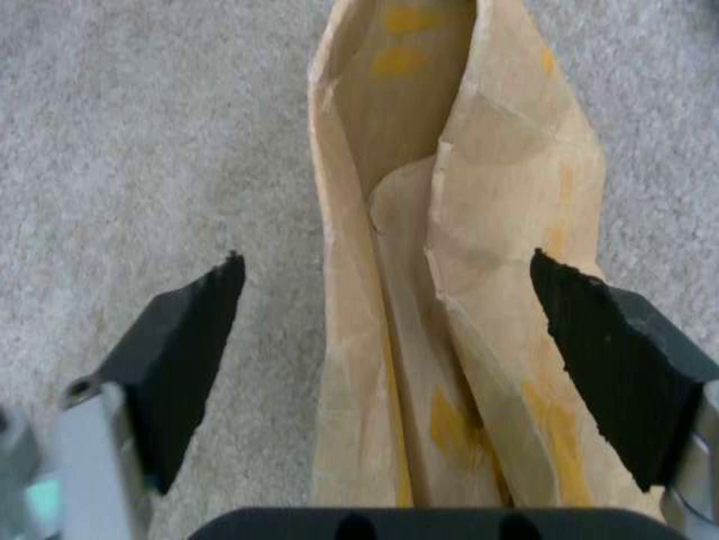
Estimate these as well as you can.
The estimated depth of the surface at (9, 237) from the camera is 191 millimeters.
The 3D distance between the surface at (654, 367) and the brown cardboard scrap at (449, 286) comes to 56 millimeters.
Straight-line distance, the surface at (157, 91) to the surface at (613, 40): 219 millimeters.
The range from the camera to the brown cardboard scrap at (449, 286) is 122 millimeters.
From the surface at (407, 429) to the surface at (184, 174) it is 140 millimeters.
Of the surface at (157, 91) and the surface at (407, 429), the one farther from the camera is the surface at (157, 91).
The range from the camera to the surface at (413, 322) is 139 millimeters.
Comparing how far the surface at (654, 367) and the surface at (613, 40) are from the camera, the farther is the surface at (613, 40).
